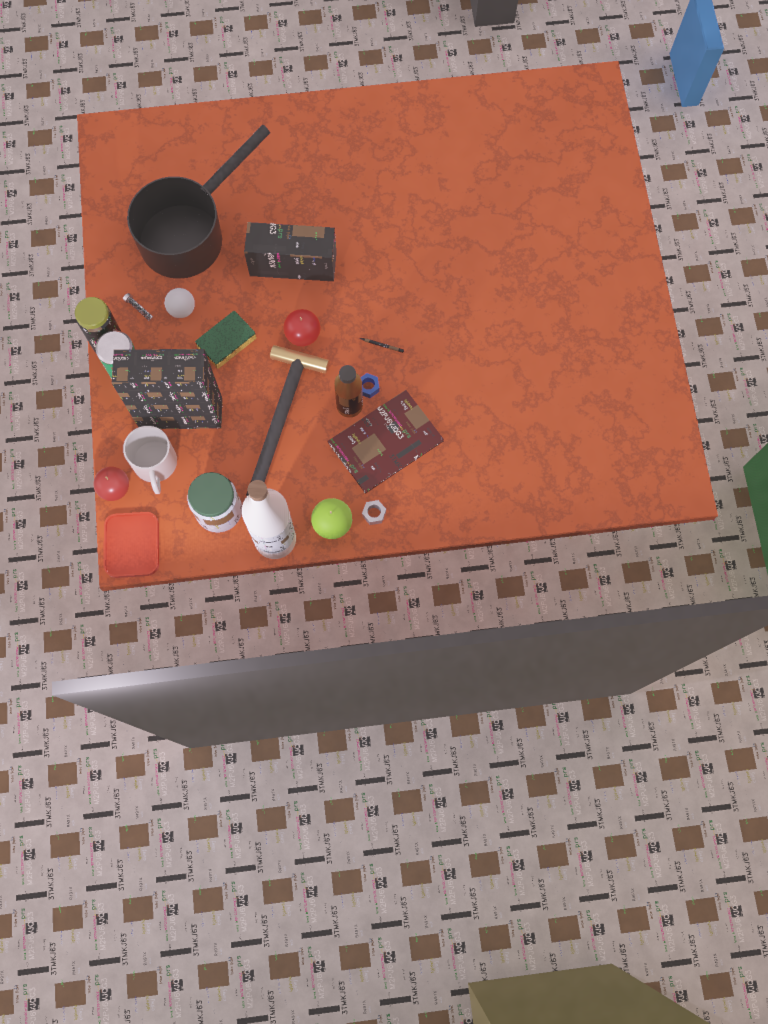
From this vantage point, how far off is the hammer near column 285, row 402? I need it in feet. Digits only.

6.5

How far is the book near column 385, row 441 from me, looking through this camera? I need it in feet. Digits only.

6.5

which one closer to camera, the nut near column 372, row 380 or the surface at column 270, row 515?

surface at column 270, row 515

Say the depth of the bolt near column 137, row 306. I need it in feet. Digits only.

6.7

